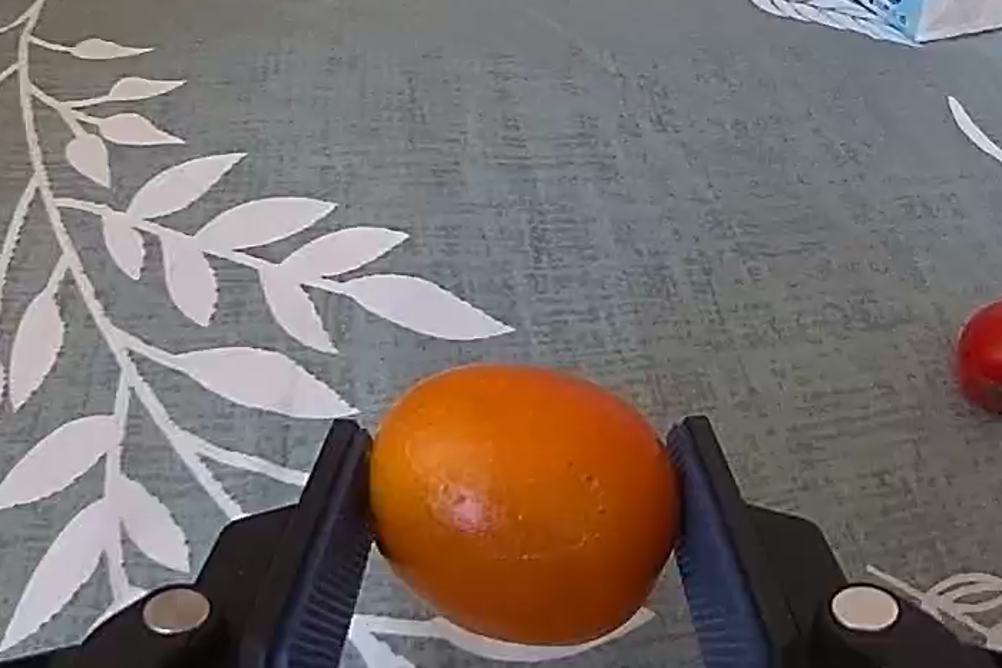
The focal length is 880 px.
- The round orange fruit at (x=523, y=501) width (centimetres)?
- 3.9 centimetres
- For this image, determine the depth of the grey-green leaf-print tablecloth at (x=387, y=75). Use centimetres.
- 29.0 centimetres
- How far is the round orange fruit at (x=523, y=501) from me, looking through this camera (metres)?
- 0.098 metres
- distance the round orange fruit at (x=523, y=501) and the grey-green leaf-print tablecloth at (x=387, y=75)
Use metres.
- 0.213 metres
